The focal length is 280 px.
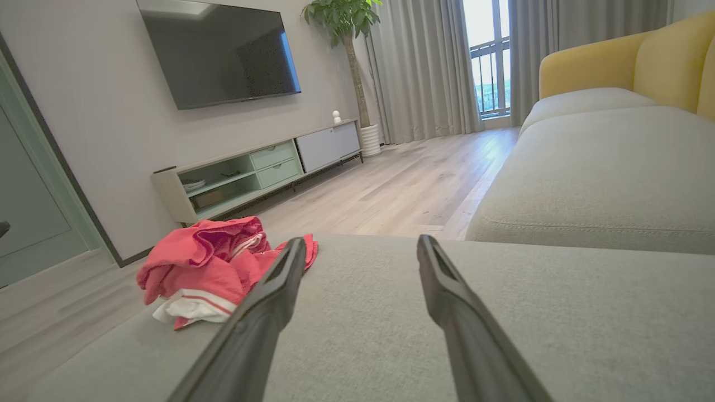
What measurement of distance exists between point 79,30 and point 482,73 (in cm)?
360.7

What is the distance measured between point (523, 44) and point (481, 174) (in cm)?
199.7

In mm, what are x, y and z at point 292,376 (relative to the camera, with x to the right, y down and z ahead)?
(-56, 133, 236)

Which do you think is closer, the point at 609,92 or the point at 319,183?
the point at 609,92

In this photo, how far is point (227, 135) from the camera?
2258 mm

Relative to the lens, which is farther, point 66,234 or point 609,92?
point 66,234

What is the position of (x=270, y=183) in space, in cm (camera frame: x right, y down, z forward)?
(-70.6, -32.1, 221.6)

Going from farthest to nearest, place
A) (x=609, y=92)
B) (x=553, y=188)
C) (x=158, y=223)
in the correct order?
(x=158, y=223)
(x=609, y=92)
(x=553, y=188)

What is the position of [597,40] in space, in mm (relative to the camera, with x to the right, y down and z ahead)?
(2229, -1698, 2423)

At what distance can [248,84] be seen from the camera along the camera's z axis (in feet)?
7.496

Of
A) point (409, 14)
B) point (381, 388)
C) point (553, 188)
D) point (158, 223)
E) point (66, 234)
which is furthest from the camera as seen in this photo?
point (409, 14)

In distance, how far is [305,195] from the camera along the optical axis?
7.854 ft

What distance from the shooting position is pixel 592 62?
6.256ft

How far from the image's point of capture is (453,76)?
3253 mm

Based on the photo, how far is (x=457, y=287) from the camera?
80 millimetres

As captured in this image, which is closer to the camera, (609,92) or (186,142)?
(609,92)

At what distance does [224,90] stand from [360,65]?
1898 millimetres

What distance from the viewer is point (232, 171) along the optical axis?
2212mm

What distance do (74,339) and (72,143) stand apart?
1.132 metres

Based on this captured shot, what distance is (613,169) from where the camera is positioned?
1.678 feet

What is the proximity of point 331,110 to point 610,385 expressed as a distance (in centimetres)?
339.7

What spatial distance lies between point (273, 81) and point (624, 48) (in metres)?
2.685

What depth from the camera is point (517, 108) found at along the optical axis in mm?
3016
